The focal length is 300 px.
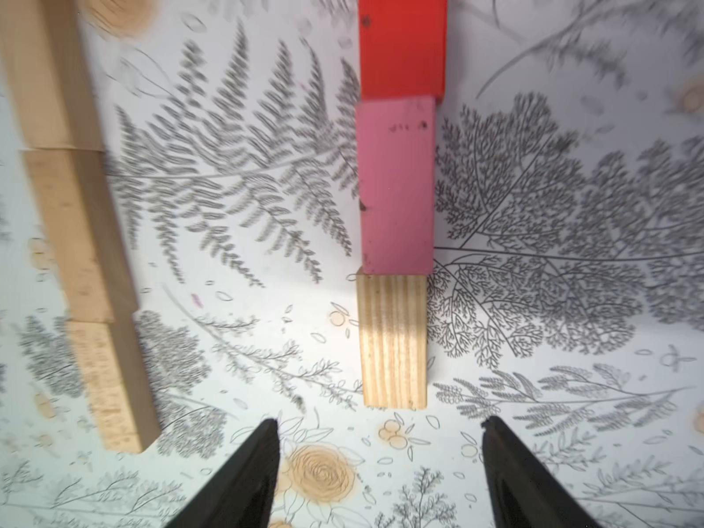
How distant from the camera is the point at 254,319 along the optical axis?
0.156 m

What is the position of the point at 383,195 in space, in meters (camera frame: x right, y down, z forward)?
(0.013, -0.025, 0.113)

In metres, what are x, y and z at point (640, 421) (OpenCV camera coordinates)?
(0.136, 0.069, 0.127)

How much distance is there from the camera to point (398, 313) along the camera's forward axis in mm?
124

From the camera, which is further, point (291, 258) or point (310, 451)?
point (310, 451)

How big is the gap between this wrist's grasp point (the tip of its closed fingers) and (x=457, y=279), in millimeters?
69

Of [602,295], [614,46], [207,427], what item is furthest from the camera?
[207,427]

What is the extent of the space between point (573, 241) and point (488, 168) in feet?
0.150

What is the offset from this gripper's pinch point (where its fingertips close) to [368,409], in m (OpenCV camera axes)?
(0.000, 0.021, 0.061)

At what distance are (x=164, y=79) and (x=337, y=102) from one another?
3.02 inches

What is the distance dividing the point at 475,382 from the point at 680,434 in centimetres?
9.6

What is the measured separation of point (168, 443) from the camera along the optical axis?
0.628ft

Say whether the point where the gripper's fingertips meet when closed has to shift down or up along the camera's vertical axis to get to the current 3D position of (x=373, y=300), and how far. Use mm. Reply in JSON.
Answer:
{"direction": "up", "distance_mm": 37}

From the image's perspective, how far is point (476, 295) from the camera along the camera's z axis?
129 millimetres

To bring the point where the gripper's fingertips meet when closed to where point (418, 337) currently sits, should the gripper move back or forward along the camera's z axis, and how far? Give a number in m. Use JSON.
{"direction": "forward", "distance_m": 0.031}

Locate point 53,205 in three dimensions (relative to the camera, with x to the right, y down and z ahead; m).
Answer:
(-0.133, -0.024, 0.146)

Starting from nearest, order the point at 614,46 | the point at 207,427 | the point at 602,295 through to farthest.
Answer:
the point at 614,46 → the point at 602,295 → the point at 207,427

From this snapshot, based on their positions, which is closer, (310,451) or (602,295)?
(602,295)

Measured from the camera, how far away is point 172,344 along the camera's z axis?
0.561ft

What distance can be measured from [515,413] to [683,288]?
3.42 inches

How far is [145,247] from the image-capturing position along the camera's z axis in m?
0.159

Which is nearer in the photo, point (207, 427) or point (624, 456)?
point (624, 456)

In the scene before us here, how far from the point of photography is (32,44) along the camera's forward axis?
5.05 inches

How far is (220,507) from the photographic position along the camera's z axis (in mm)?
65

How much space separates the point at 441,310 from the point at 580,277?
0.196 feet

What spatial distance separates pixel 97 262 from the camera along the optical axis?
0.487 feet
